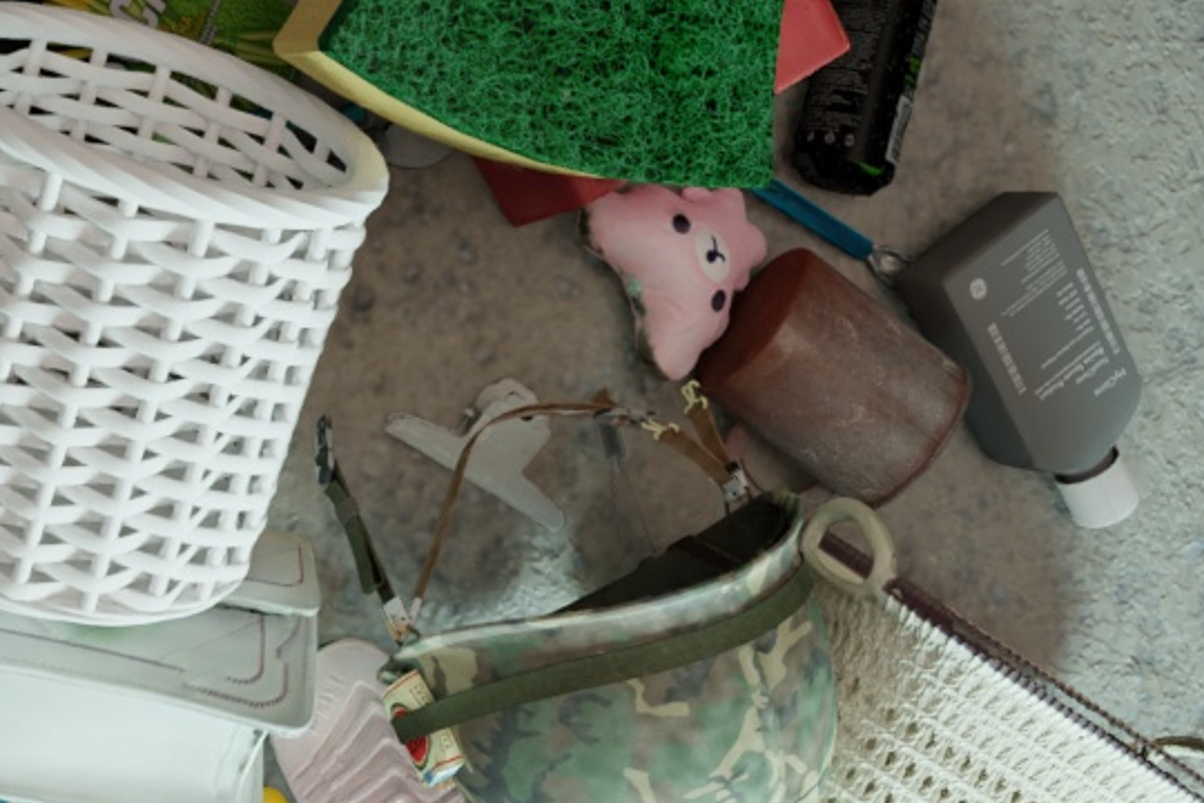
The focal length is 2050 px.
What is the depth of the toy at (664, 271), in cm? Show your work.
Endpoints: (676, 188), (676, 382)
Real size ~ 9.4 cm
Apparent size = 382 - 188 = 194 px
Depth = focal length * real size / apparent size = 2050 * 9.4 / 194 = 99.3 cm
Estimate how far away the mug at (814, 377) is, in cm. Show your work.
Endpoints: (734, 302), (934, 459)
Real size ~ 12.5 cm
Apparent size = sqrt((934 - 734)**2 + (459 - 302)**2) = 254 px
Depth = focal length * real size / apparent size = 2050 * 12.5 / 254 = 100.9 cm
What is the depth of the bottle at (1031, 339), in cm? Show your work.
Endpoints: (963, 218), (1122, 521)
Real size ~ 17.6 cm
Apparent size = sqrt((1122 - 963)**2 + (521 - 218)**2) = 342 px
Depth = focal length * real size / apparent size = 2050 * 17.6 / 342 = 105.5 cm
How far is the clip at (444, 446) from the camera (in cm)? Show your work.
Endpoints: (392, 416), (567, 521)
Real size ~ 9.8 cm
Apparent size = sqrt((567 - 392)**2 + (521 - 416)**2) = 204 px
Depth = focal length * real size / apparent size = 2050 * 9.8 / 204 = 98.5 cm
